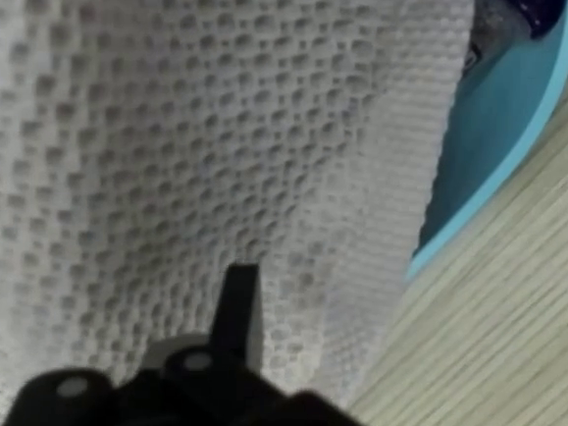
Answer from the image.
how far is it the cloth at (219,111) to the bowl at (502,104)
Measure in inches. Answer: 3.0
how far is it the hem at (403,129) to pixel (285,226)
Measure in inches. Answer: 1.4
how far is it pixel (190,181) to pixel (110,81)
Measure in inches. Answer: 1.3
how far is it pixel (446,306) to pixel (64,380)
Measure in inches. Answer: 5.5
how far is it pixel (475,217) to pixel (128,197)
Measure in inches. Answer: 4.6
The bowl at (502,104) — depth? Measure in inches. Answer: 7.1
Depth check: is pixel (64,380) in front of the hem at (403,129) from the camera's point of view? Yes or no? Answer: Yes.
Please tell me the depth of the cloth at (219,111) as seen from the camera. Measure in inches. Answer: 5.7
